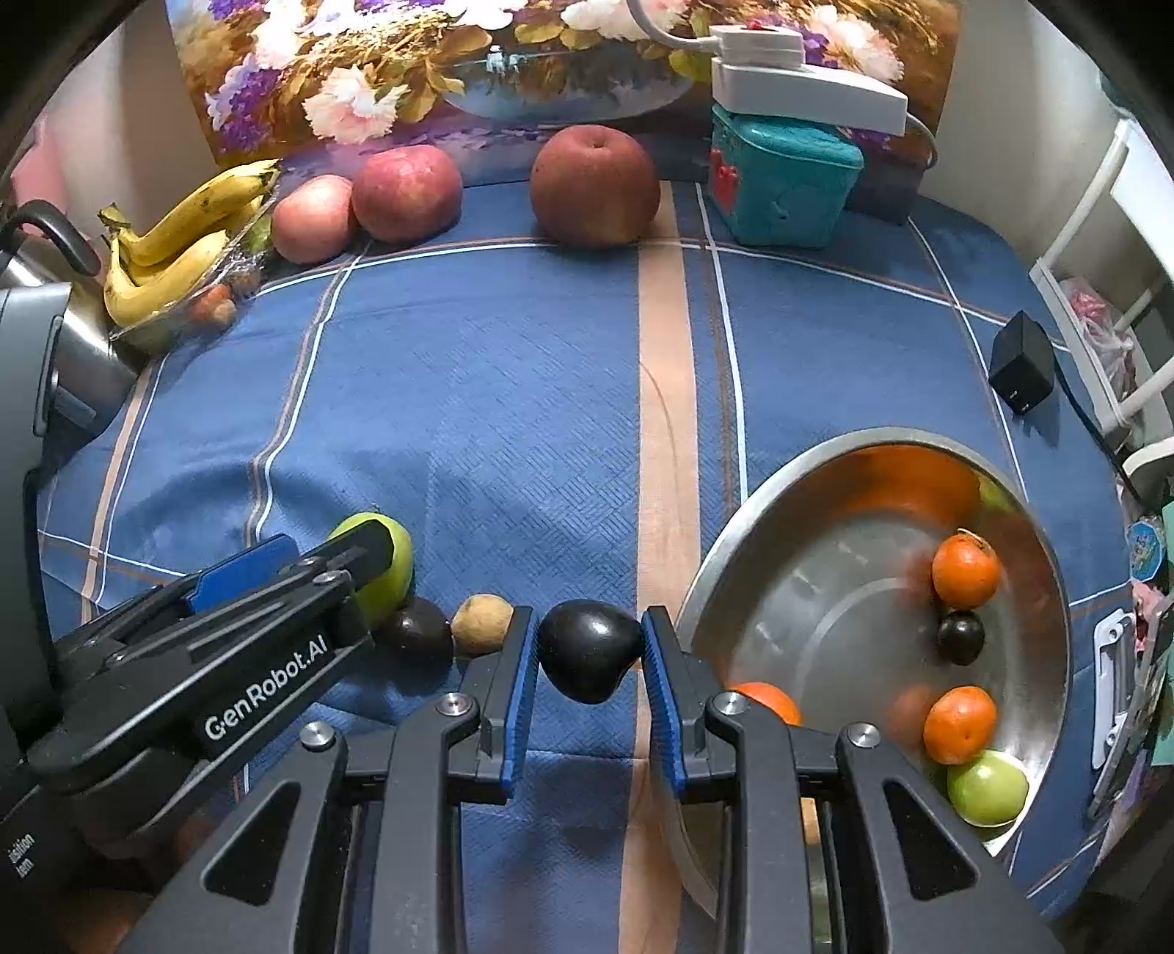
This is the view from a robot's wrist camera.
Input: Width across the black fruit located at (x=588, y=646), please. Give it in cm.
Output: Best guess: 2.6 centimetres.
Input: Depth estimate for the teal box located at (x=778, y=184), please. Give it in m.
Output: The camera is 0.192 metres from the teal box located at (x=778, y=184).
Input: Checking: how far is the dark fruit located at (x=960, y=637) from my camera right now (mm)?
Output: Maybe 145 millimetres.
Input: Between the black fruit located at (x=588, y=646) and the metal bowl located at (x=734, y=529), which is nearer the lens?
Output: It's the black fruit.
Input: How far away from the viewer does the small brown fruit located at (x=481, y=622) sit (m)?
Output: Depth: 0.157 metres.
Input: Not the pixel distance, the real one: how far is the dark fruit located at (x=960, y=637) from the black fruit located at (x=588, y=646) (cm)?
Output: 17.5 centimetres or so.
